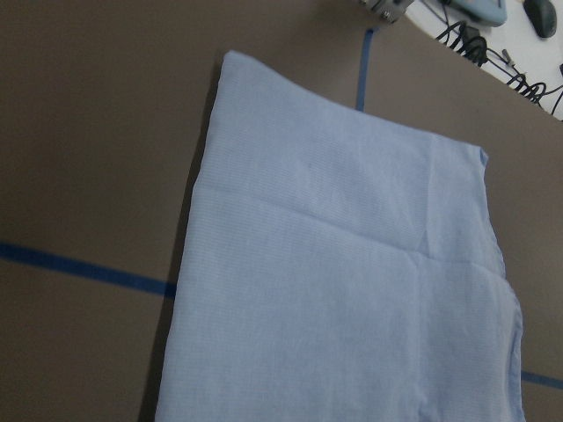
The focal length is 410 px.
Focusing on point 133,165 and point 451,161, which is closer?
point 133,165

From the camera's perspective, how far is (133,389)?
0.828 ft

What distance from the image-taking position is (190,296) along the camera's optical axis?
0.917ft

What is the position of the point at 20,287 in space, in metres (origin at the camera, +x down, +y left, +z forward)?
(0.043, 0.153, 0.239)

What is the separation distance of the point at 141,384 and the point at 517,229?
45.8 cm

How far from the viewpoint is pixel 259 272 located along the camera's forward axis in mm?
313

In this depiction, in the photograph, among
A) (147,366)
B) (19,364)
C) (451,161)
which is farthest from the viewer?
(451,161)

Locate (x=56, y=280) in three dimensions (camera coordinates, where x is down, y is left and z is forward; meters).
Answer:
(0.041, 0.137, 0.248)

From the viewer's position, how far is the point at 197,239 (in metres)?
0.296

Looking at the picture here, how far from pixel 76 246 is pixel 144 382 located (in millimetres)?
96

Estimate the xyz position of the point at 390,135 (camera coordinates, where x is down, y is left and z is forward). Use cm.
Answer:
(-8.1, -11.3, 42.8)

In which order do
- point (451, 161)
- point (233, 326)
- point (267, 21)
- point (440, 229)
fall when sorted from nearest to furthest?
point (233, 326)
point (267, 21)
point (440, 229)
point (451, 161)

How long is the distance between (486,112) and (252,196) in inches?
14.99

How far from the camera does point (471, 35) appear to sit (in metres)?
0.746

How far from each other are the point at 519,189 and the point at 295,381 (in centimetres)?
40.3

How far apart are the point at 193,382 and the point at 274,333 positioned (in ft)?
0.223

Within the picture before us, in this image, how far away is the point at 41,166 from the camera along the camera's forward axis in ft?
0.865

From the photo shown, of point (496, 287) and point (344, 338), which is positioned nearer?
point (344, 338)

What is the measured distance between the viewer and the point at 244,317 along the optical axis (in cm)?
29.6

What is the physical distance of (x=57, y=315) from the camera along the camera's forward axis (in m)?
0.244

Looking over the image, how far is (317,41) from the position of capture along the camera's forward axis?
1.378 feet

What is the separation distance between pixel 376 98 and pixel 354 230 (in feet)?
0.523

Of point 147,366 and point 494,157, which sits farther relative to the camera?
point 494,157
